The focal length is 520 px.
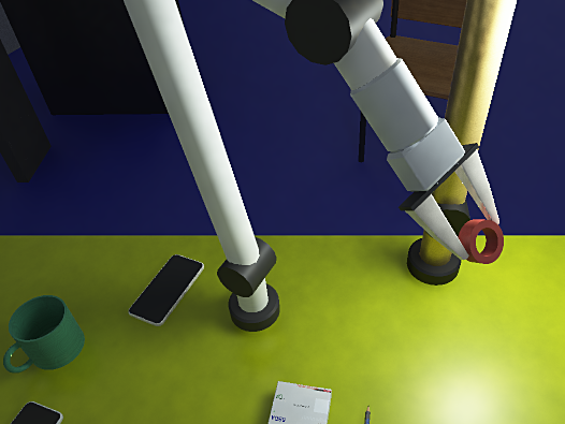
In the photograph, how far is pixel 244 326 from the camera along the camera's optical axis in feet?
3.006

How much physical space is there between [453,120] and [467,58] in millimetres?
99

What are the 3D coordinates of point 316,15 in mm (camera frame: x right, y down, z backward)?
(31, -179, -470)

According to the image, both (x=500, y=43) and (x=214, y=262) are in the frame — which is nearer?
(x=500, y=43)

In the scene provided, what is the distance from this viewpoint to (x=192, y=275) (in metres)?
1.020

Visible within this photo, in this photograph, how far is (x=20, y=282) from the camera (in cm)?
104.7

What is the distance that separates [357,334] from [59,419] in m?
0.502

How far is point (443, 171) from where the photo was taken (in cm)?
52.9

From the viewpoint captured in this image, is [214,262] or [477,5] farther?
[214,262]

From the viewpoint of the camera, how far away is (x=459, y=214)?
2.766 feet

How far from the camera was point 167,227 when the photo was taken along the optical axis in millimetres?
2252

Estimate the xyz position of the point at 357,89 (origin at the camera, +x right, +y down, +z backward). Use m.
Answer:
(0.074, -0.121, -0.507)

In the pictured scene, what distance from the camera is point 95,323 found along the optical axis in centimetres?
96.4

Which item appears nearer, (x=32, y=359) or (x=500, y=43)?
(x=500, y=43)

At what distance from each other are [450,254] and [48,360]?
0.729m

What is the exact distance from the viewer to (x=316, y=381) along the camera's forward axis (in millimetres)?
849

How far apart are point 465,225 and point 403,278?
43.5 cm
